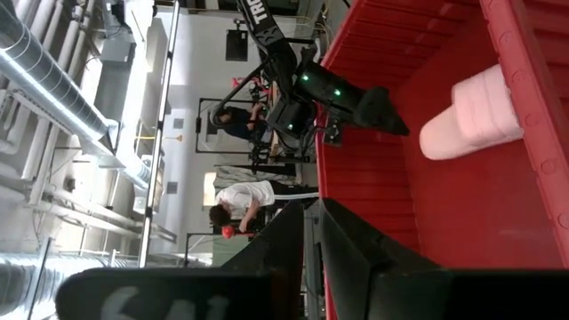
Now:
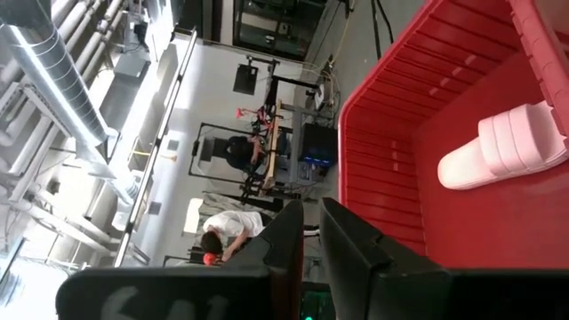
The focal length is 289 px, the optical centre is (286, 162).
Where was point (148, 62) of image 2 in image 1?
[133, 44]
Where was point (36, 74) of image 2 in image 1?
[19, 78]
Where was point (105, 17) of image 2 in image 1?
[78, 2]
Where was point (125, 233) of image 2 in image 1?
[146, 217]
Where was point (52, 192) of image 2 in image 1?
[69, 189]
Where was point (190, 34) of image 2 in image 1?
[172, 4]
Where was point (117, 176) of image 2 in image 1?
[126, 165]
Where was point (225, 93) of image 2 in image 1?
[218, 63]
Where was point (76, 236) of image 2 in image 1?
[102, 225]
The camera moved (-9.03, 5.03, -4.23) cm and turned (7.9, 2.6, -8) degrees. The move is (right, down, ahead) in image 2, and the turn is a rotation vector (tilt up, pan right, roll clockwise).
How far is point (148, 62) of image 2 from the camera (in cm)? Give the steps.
In image 1: (133, 44)
Lens distortion: small
Without the rotation = (133, 44) rotated by (-7.9, -2.6, 8) degrees = (139, 66)
Disparity in x = 139 - 148 = -9 px, too small to triangulate
Depth by eye ≈ 368.1 cm
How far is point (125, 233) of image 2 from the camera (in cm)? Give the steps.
In image 1: (146, 217)
Lens distortion: small
Without the rotation = (146, 217) rotated by (-7.9, -2.6, 8) degrees = (115, 239)
Disparity in x = 115 - 125 = -10 px
Pixels from centre = 115 - 286 = -171 px
Depth = (focal length × move right - pixels from centre × move ahead) / disparity = (289 × (-9.03) - (-171) × (-4.23)) / (-10) = (-2609.67 - 723.33) / (-10) = -3333 / (-10) = 333.3 cm
